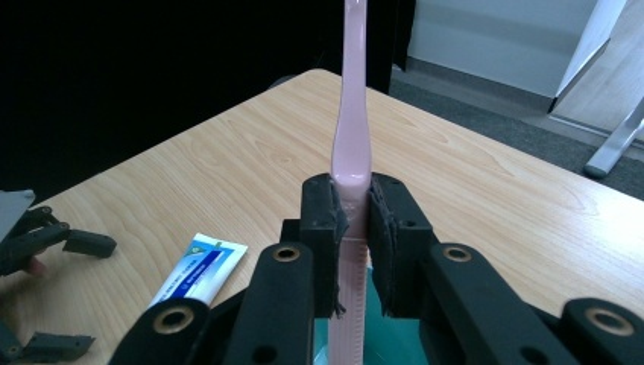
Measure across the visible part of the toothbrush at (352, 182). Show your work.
Actual span ≈ 1.0 cm
Opposite edges: (332, 182), (369, 182)
Apparent span = 369 − 332 = 37 px
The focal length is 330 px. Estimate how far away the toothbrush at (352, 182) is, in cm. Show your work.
Depth = focal length × actual span / apparent span = 330 × 1.0 / 37 = 8.9 cm
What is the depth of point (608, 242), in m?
0.29
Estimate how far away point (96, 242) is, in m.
0.32
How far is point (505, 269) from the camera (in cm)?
28.1
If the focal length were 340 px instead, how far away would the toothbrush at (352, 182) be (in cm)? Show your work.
Depth = focal length × actual span / apparent span = 340 × 1.0 / 37 = 9.2 cm
